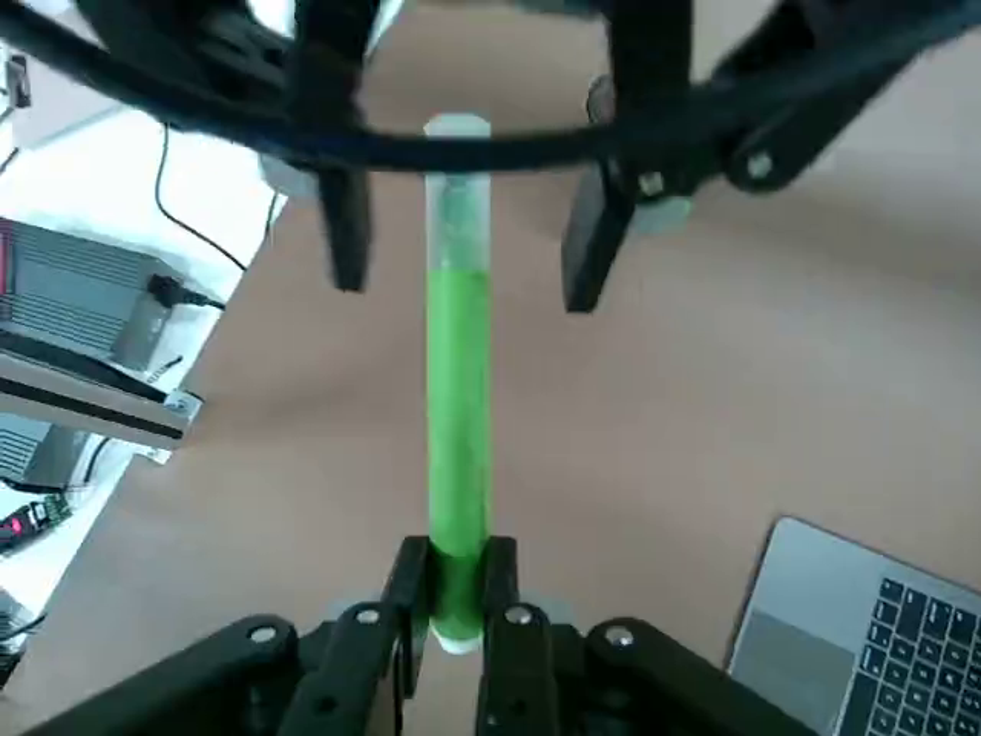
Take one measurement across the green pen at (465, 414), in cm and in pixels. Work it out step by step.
Actual span ≈ 1.5 cm
Edges: (426, 414), (489, 414)
Apparent span = 489 - 426 = 63 px
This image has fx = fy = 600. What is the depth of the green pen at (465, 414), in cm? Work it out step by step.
Distance from the camera = focal length · actual span / apparent span = 600 · 1.5 / 63 = 14.3 cm
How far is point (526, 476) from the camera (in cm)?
56.3
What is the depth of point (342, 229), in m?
0.16
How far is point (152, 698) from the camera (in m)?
0.09
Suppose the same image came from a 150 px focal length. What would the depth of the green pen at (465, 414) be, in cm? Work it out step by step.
Distance from the camera = focal length · actual span / apparent span = 150 · 1.5 / 63 = 3.6 cm
